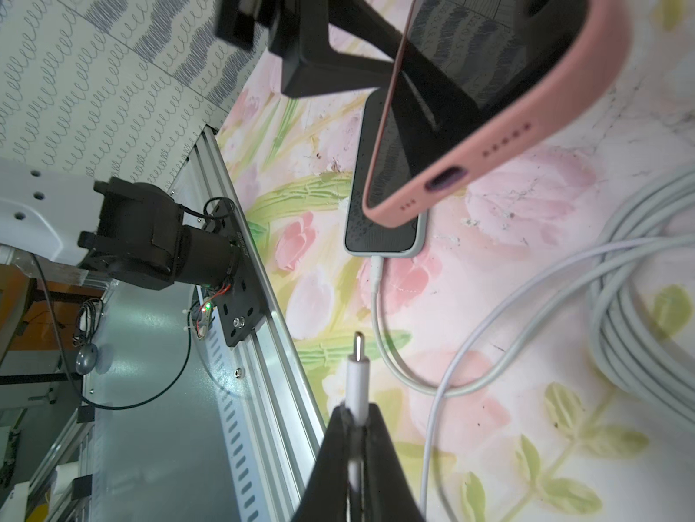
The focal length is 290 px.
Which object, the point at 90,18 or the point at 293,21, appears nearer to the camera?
the point at 293,21

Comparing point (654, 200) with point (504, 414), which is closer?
point (654, 200)

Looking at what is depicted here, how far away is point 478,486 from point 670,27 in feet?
0.863

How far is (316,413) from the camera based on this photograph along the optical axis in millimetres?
255

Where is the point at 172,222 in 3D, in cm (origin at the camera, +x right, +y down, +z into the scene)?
(-18.1, -3.7, 30.5)

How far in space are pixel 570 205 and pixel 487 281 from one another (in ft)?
0.204

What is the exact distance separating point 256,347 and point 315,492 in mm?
284

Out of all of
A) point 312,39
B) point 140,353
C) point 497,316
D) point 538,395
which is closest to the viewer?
point 312,39

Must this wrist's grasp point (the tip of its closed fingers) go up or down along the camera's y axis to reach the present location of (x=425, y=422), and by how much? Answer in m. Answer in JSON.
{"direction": "down", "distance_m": 0.052}

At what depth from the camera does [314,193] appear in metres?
0.316

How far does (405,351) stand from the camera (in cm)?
21.5

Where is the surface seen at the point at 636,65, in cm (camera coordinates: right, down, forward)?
(16.5, -10.4, 16.1)

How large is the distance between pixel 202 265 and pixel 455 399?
0.959 feet

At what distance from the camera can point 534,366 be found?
0.165m

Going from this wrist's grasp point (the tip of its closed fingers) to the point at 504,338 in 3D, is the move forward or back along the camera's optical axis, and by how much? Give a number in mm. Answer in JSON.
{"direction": "forward", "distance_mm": 80}

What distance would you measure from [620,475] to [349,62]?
0.214 m

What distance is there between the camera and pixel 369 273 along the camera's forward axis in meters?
0.250

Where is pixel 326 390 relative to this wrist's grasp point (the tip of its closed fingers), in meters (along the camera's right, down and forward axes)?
(-0.020, 0.054, 0.157)

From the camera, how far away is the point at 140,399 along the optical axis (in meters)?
0.472

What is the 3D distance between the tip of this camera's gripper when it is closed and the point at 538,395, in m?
0.124

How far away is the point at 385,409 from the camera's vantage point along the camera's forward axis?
216mm

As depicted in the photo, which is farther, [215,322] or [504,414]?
[215,322]

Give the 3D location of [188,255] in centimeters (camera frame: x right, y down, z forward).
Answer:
(-17.7, -0.6, 32.8)

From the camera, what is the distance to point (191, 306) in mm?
429

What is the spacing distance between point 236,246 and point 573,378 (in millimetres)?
347

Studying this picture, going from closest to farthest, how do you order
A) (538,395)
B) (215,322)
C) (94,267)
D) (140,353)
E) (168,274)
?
(538,395), (94,267), (168,274), (215,322), (140,353)

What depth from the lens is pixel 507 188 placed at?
7.57 inches
